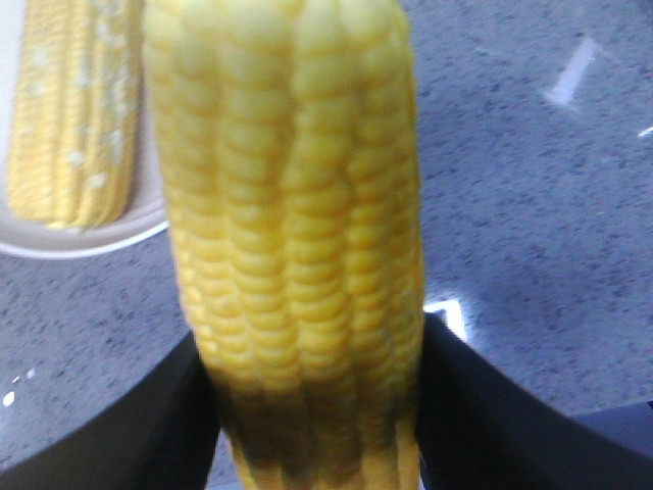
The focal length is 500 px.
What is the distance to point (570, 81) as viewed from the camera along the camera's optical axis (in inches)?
9.34

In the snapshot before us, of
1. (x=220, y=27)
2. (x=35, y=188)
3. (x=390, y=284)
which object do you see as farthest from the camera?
(x=35, y=188)

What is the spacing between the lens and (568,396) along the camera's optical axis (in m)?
0.228

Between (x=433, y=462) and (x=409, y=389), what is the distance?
0.017m

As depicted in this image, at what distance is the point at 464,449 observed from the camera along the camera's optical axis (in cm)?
8.4

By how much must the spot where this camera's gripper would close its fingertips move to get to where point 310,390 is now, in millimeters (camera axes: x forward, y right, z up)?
(-32, -1, 1)

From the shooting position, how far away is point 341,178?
7.2 centimetres

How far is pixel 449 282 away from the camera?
23.6 cm

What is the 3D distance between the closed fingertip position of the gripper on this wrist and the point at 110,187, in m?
0.137

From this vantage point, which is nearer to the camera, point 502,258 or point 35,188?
point 35,188

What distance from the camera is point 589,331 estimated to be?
22.9 cm

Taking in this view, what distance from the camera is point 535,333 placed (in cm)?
23.1

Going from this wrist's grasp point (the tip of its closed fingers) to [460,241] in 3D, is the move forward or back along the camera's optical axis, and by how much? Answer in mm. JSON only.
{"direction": "forward", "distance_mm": 117}

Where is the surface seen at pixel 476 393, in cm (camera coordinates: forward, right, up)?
(8.3, 2.7, -2.8)

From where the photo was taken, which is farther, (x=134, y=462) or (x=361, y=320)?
(x=361, y=320)

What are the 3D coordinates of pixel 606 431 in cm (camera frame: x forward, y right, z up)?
(22.6, 13.0, -9.3)

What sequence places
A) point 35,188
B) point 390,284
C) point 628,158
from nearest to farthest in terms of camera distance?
point 390,284 → point 35,188 → point 628,158

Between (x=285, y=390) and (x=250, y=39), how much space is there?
0.190ft

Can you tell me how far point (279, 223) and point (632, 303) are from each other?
0.217 meters

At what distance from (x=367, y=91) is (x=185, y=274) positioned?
41 mm

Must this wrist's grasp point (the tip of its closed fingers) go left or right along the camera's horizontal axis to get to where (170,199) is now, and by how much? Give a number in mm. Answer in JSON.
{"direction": "left", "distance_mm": 22}

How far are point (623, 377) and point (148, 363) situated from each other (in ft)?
0.716

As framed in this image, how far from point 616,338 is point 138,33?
0.255m

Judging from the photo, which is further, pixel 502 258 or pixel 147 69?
pixel 502 258

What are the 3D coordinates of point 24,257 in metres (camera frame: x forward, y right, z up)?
(0.251, -0.143, -0.017)

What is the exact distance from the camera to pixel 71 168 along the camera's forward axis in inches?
8.08

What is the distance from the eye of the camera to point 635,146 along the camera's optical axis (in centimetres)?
23.2
